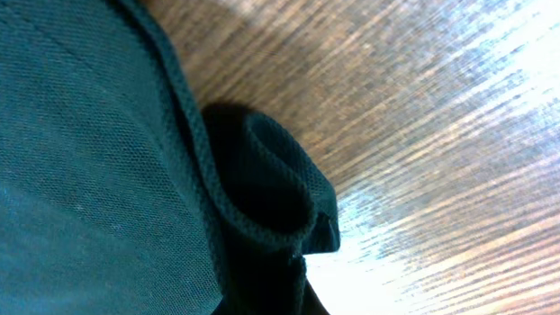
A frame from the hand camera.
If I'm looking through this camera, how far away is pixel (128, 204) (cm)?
The camera is 8.2 cm from pixel (128, 204).
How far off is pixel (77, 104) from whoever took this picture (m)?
That's 0.067 m.
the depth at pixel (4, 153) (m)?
0.077 m from the camera.
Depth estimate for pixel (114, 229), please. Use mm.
The depth is 88 mm.
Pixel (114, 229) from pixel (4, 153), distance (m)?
0.035 m or so.
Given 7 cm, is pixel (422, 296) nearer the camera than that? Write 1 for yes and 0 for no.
0
